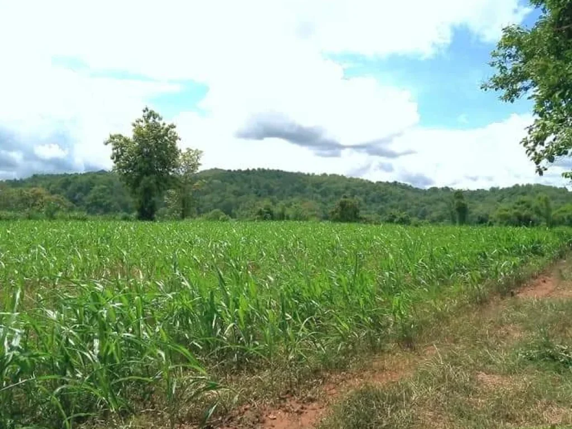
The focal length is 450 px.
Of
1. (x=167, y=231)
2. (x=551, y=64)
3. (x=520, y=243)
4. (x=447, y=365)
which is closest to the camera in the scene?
(x=447, y=365)

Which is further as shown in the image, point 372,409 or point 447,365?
point 447,365

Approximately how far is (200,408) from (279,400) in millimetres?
711

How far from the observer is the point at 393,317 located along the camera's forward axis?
5621 millimetres

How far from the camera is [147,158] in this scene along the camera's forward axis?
44.6 meters

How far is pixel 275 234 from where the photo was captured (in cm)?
1723

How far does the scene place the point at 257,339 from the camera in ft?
15.2

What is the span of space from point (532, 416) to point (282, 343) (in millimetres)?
2231

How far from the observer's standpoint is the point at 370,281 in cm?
643

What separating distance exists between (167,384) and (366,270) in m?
4.37

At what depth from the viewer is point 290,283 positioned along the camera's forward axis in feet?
19.2

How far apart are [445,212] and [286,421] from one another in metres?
73.1

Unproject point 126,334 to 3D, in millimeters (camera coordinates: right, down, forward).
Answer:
(-1239, 931, 3518)

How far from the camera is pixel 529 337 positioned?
5.05m

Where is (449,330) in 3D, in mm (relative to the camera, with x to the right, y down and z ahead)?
(1976, 1408, 5473)

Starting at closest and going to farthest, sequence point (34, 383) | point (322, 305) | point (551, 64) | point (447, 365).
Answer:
point (34, 383)
point (447, 365)
point (322, 305)
point (551, 64)

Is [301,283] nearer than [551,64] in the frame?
Yes

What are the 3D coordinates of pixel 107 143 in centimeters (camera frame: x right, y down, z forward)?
(-1808, -721, 4584)

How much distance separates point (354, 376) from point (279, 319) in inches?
38.5

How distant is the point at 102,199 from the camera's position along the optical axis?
257ft

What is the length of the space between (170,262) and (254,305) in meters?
3.68

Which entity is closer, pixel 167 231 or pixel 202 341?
pixel 202 341

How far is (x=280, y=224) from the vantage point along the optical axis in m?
29.1
